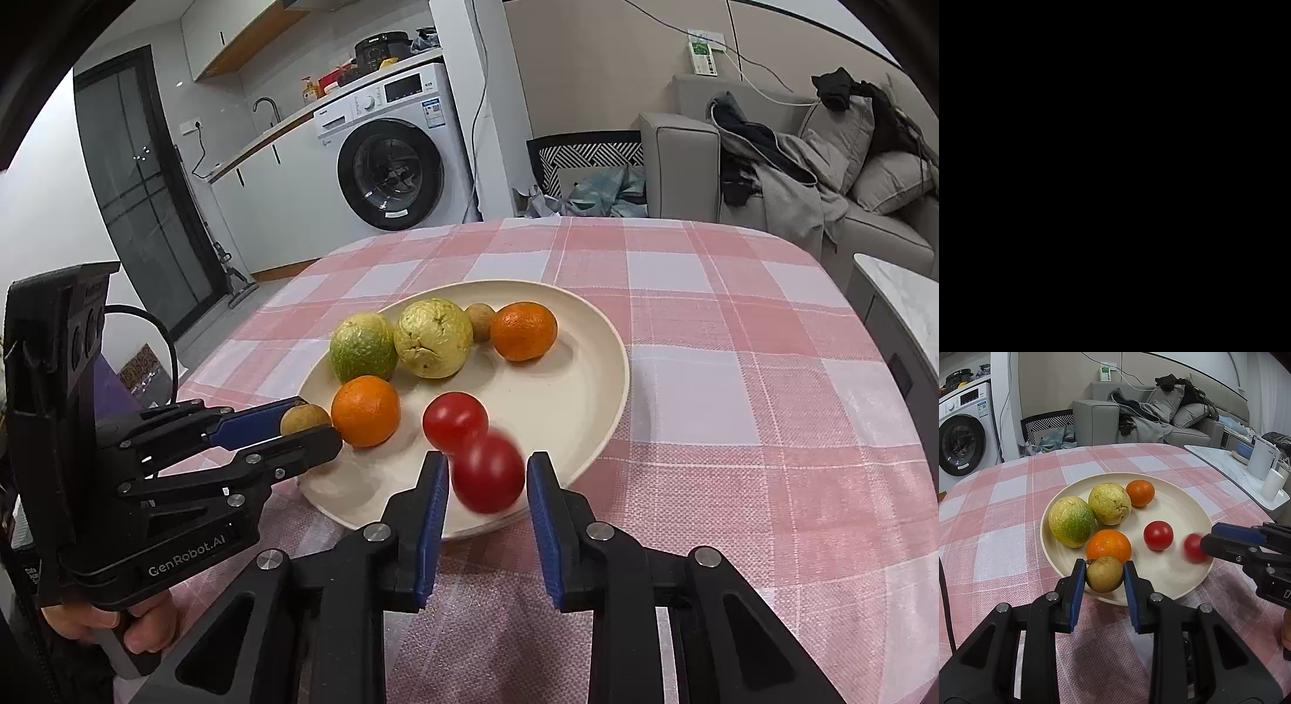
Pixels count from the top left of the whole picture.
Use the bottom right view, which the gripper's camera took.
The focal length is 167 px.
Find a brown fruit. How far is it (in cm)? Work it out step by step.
Location: (1104, 574)
Endpoints: (1104, 593), (1105, 556)
Span in the image = sqrt((1105 - 1104)^2 + (593 - 556)^2) = 37 px
Real span ≈ 2.6 cm
Depth = focal length * real span / span in the image = 167 * 2.6 / 37 = 11.7 cm
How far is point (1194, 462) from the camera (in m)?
0.37
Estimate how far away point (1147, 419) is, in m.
1.02
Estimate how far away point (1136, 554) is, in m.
0.17
